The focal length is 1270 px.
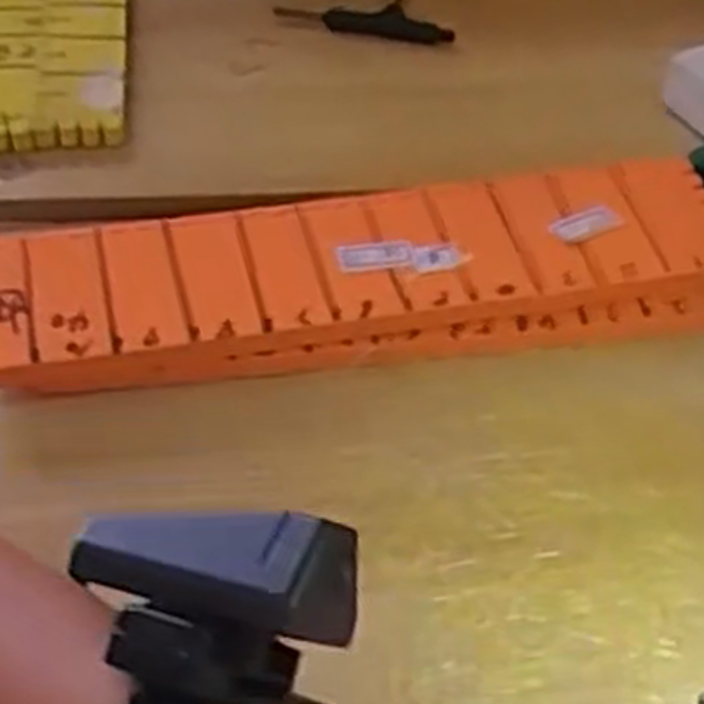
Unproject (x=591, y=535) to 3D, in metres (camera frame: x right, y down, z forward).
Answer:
(0.096, 0.073, 0.509)

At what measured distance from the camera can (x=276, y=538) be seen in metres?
0.307

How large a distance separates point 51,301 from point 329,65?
0.258 metres

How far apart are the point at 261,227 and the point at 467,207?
99 millimetres

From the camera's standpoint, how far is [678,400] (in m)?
0.562

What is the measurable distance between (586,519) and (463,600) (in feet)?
0.207

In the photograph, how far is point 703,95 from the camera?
69.0 centimetres

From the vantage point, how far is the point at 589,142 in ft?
2.202

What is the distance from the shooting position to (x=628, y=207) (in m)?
0.609

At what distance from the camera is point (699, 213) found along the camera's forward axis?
24.40 inches

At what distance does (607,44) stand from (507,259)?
0.827 feet

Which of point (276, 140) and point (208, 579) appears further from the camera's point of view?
point (276, 140)

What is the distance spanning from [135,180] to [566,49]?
0.908ft

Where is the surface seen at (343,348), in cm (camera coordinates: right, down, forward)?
(-0.4, -0.2, 56.6)

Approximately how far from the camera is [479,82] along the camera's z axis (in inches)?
28.11

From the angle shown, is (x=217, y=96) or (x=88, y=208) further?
(x=217, y=96)

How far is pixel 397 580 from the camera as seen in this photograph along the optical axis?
1.629ft

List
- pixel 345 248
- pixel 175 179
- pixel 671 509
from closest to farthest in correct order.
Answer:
pixel 671 509 → pixel 345 248 → pixel 175 179

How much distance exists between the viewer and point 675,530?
1.688ft

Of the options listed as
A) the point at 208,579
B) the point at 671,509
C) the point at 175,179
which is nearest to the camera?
the point at 208,579

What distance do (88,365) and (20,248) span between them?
7.6 centimetres

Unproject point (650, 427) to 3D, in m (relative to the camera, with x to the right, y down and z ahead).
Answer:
(0.130, 0.033, 0.551)

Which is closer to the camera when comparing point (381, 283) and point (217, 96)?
point (381, 283)
